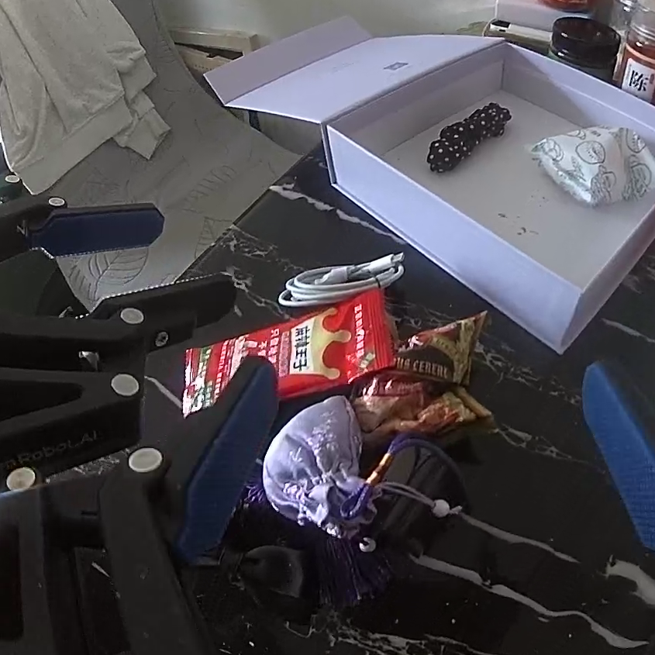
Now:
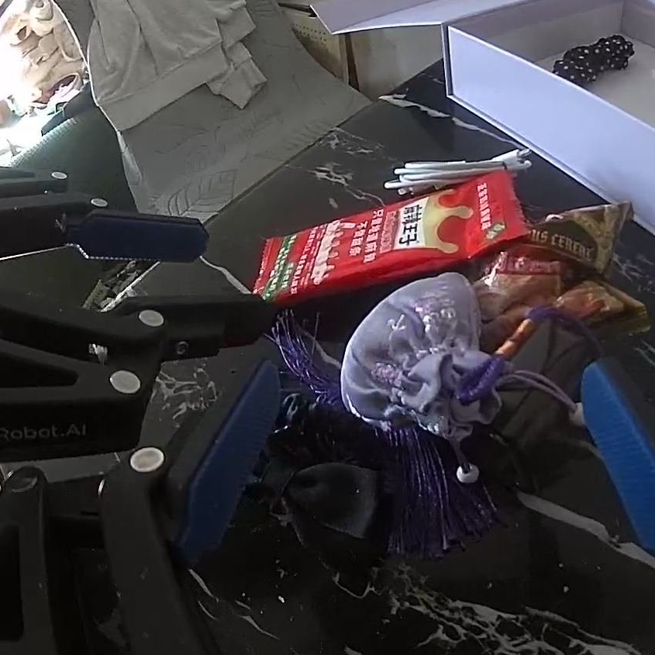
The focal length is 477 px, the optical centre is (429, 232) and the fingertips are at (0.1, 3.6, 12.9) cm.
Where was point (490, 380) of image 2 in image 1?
[363, 501]
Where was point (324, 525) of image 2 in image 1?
[270, 589]
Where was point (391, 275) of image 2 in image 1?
[290, 396]
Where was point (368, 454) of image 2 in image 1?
[293, 537]
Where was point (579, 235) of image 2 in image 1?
[437, 357]
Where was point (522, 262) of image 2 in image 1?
[390, 386]
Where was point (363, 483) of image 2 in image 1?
[292, 559]
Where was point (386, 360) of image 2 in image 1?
[292, 481]
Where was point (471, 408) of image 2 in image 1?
[354, 520]
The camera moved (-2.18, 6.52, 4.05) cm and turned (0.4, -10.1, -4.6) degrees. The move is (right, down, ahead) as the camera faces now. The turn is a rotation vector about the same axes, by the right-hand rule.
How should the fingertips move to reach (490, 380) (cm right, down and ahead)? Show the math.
In image 1: (363, 501)
Lens distortion: too large to triangulate
Depth ≈ 12.4 cm
Right of the camera ≈ 1.6 cm
Down from the camera ≈ 4.0 cm
From the fingertips = (right, down, depth) - fingertips = (1.6, 4.0, 12.4) - (0.1, 3.6, 12.9) = (1.5, 0.4, -0.5) cm
Would the fingertips close on that exact spot? yes
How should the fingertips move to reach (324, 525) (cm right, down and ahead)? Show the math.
In image 1: (270, 589)
Lens distortion: too large to triangulate
Depth ≈ 14.1 cm
Right of the camera ≈ -3.7 cm
Down from the camera ≈ 10.2 cm
From the fingertips = (right, down, depth) - fingertips = (-3.7, 10.2, 14.1) - (0.1, 3.6, 12.9) = (-3.8, 6.6, 1.2) cm
Would the fingertips close on that exact spot? no
